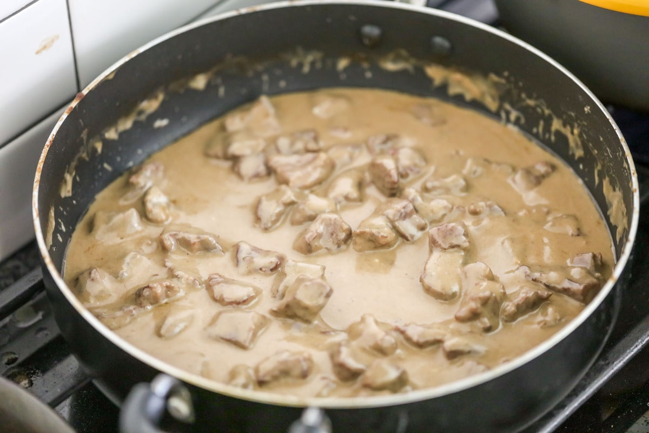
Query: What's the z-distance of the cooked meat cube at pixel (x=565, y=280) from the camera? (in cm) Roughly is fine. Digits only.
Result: 53
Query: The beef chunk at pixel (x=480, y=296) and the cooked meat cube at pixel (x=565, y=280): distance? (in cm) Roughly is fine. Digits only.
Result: 5
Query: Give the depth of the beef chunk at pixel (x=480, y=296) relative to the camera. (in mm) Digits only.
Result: 511
